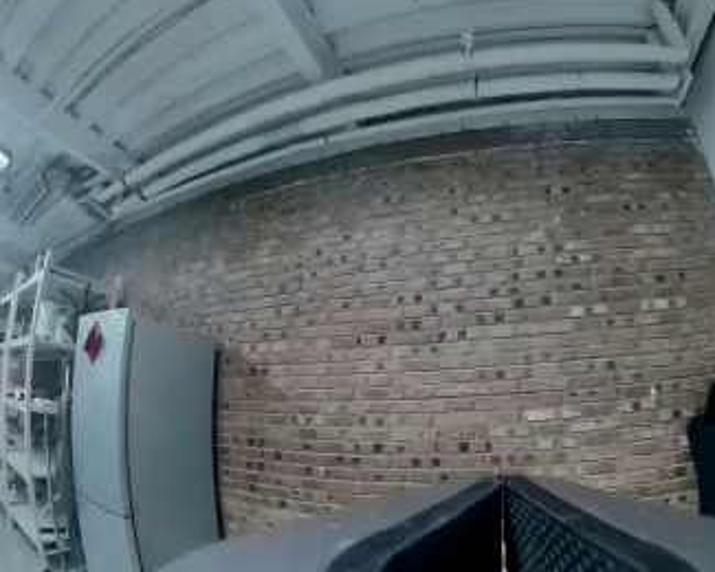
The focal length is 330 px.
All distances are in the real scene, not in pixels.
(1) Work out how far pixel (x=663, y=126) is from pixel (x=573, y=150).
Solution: 1.8 feet
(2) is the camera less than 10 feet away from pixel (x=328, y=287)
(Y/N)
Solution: Y
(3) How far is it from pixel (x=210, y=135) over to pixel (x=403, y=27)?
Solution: 3.9 feet
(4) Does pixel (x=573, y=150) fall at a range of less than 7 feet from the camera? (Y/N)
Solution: Y
